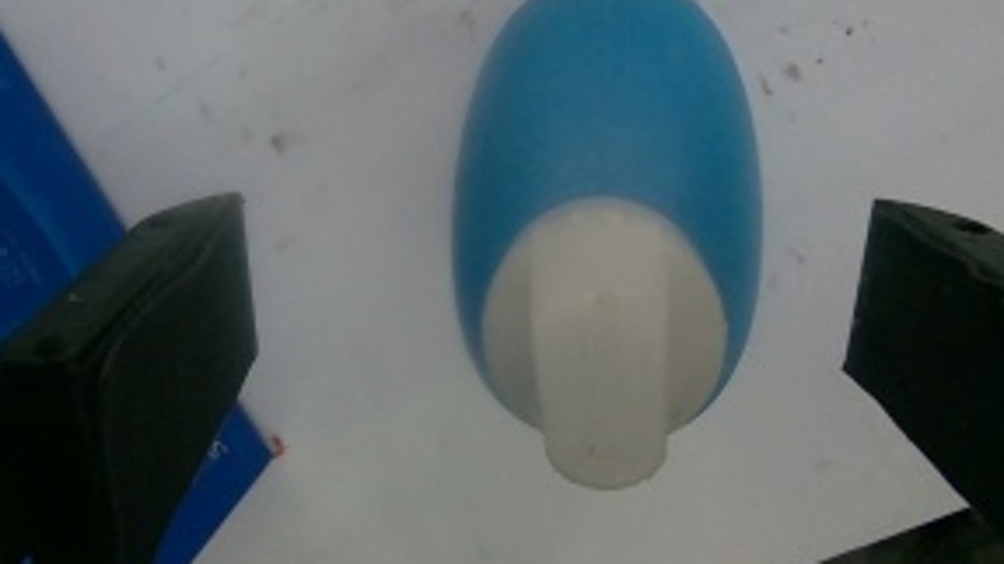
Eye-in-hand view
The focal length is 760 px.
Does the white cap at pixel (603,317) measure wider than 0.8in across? yes
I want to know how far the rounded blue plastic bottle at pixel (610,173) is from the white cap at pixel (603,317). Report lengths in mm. That's roughly 26mm.
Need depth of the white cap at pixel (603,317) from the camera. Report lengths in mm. Depth: 96mm.
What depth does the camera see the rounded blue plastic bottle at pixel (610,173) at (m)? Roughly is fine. I'd say 0.11m.
